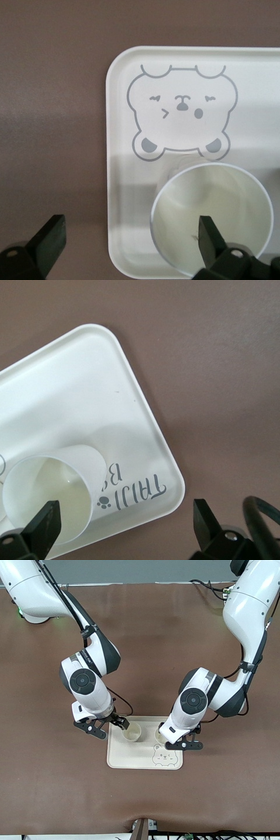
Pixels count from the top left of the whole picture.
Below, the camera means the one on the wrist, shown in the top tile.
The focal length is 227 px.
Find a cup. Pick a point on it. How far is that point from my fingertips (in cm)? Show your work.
Where the fingertips would meet: pixel (132, 228), depth ~ 16.4 cm
Cup: pixel (191, 198), depth ~ 22.2 cm
Forward = object depth - fingertip depth = 22.2 - 16.4 = 5.8 cm
Right of the fingertips ~ 5.5 cm
Down from the fingertips ~ -0.8 cm
Straight-line distance = sqrt(forward**2 + right**2 + down**2) = sqrt(5.8**2 + 5.5**2 + (-0.8)**2) = 8.0 cm
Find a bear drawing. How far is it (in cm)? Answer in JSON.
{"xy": [182, 110], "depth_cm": 21.3}
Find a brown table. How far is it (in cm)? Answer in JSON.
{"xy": [27, 116], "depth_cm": 21.7}
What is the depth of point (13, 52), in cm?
21.0
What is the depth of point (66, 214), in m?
0.228
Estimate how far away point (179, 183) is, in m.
0.221
